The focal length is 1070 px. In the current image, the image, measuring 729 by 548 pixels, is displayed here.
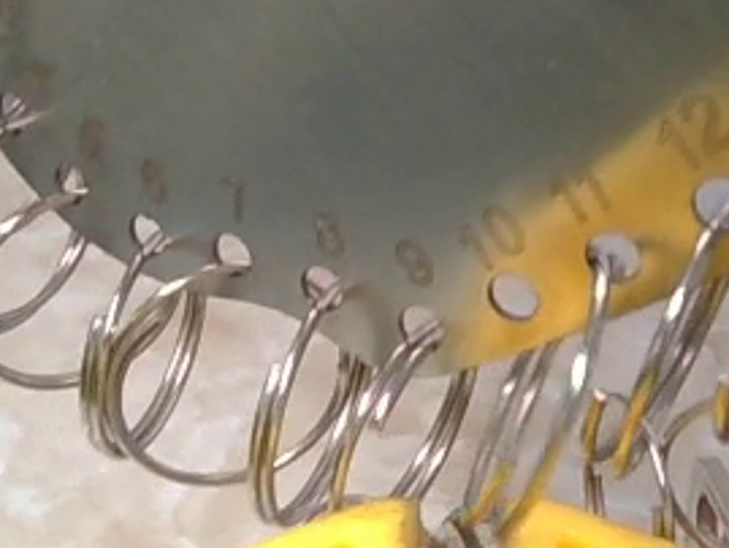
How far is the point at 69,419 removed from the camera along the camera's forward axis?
0.442m

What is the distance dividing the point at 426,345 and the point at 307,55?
0.026 m

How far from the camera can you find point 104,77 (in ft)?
0.322

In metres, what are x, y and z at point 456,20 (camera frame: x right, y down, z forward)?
(0.007, -0.019, 0.077)

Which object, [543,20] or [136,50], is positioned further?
[136,50]

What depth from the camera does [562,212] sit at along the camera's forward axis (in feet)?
0.270

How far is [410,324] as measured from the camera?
9.2 cm

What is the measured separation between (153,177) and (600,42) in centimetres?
4.6

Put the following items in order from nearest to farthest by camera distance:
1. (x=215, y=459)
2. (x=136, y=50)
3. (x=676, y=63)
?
(x=676, y=63) → (x=136, y=50) → (x=215, y=459)

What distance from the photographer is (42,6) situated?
0.098 m

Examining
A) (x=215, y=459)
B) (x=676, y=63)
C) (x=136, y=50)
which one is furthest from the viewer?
(x=215, y=459)

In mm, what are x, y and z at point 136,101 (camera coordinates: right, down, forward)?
(-20, -16, 97)

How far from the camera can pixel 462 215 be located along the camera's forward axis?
8.6 cm

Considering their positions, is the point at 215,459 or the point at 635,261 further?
the point at 215,459

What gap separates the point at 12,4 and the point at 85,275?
1.476 feet

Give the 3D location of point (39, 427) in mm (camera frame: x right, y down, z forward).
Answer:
(-126, 58, 438)

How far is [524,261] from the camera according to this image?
86mm

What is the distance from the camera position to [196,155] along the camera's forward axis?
9.7 cm

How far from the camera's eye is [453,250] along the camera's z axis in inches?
3.48

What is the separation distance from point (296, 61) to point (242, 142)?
10 millimetres

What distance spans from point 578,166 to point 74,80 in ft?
0.160

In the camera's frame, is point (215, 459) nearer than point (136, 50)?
No
